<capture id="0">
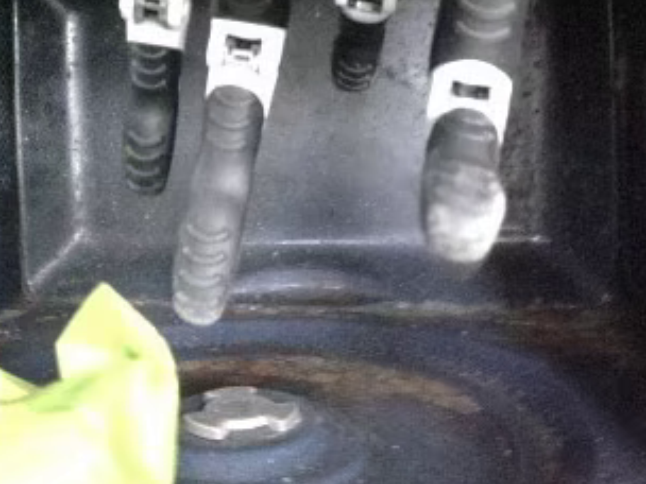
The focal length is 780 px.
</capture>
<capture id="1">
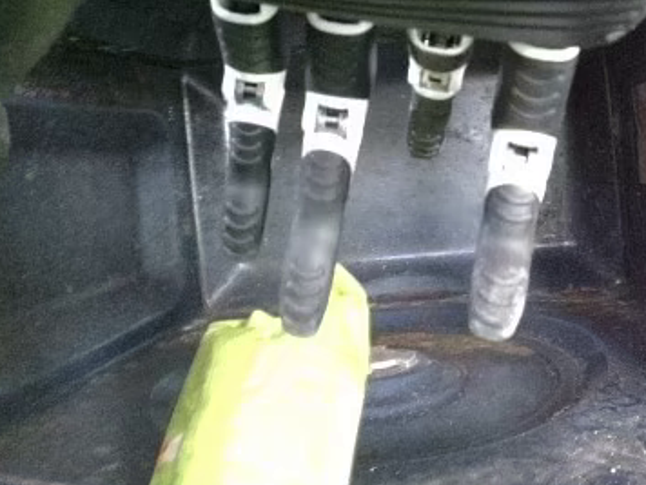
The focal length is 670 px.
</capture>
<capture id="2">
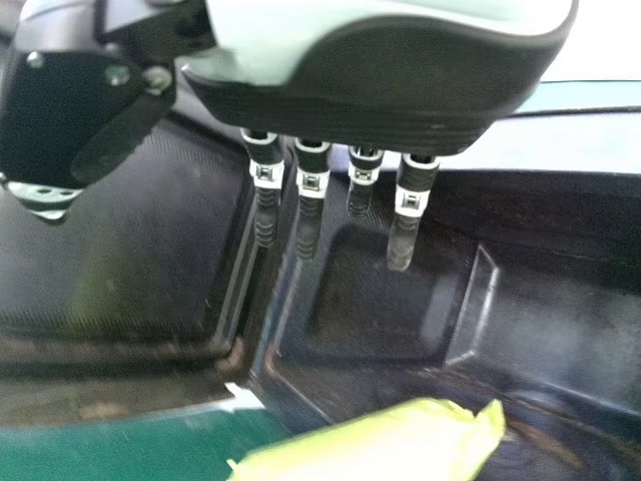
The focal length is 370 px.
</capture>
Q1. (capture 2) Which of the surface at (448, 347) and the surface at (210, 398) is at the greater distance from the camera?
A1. The surface at (448, 347)

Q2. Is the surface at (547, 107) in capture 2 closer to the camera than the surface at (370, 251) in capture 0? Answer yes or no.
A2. Yes

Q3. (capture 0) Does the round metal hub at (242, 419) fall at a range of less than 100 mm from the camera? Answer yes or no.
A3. No

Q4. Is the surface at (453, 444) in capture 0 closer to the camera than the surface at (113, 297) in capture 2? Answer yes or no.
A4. No

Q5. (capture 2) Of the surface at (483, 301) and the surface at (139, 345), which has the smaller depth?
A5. The surface at (139, 345)

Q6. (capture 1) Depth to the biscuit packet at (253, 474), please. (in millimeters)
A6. Approx. 175 mm

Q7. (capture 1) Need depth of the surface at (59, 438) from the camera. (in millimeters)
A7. Approx. 266 mm

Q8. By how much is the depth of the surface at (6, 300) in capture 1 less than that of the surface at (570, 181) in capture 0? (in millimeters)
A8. 85 mm

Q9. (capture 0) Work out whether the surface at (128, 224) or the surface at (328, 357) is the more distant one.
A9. The surface at (128, 224)

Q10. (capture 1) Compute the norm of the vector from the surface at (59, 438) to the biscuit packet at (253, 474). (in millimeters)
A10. Approx. 131 mm

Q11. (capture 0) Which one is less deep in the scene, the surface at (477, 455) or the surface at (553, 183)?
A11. The surface at (477, 455)

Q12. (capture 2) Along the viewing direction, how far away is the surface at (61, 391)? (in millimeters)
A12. Approx. 176 mm

